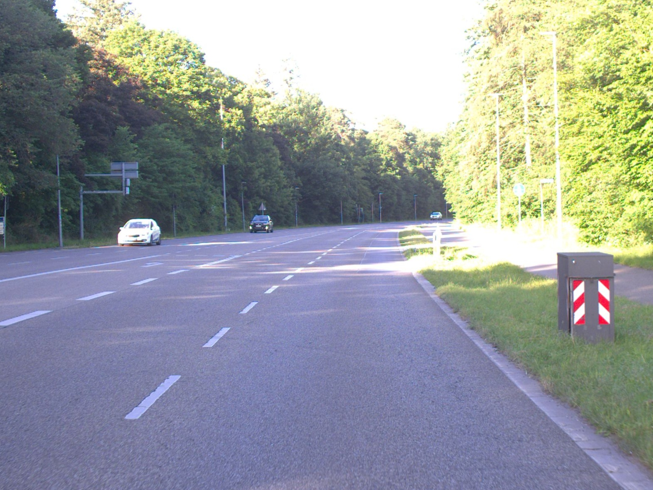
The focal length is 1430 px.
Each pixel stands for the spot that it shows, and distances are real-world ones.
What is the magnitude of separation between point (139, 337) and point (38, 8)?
5858cm

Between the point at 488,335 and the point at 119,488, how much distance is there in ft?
35.9

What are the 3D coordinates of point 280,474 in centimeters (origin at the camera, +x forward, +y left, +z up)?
(876, 28, -140)

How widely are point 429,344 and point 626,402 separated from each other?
6483mm

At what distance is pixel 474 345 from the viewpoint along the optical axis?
1742 cm

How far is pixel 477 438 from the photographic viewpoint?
10.1 m

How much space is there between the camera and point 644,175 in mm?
41430

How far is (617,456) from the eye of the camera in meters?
9.52

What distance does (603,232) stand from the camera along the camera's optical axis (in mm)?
49299

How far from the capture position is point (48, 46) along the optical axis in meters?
78.6

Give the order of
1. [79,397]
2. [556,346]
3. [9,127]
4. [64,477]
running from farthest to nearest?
[9,127] → [556,346] → [79,397] → [64,477]

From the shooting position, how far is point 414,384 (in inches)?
522

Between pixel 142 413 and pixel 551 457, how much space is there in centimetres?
352

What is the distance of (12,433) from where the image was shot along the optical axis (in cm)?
1025

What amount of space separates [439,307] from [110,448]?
15.8 metres

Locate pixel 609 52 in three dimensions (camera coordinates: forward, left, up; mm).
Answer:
(55053, -10938, 7376)

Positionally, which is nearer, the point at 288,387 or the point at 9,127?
the point at 288,387

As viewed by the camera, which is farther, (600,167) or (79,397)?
(600,167)

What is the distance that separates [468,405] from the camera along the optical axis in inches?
467

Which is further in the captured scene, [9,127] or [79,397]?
[9,127]

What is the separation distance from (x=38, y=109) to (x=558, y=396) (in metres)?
62.4

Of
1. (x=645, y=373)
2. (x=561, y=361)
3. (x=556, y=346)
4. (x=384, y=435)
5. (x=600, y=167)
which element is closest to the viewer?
(x=384, y=435)

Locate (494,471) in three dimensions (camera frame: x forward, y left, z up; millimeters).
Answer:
(8799, -1034, -1384)
